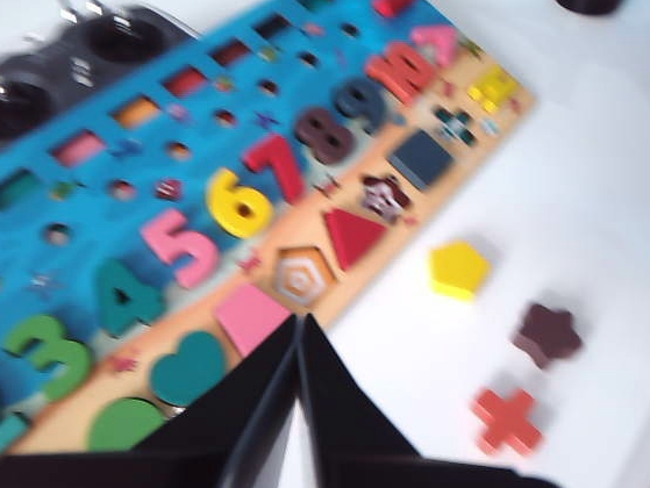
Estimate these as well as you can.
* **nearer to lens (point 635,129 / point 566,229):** point 566,229
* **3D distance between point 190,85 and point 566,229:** 25.3 cm
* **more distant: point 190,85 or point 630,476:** point 190,85
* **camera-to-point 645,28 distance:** 47.8 cm
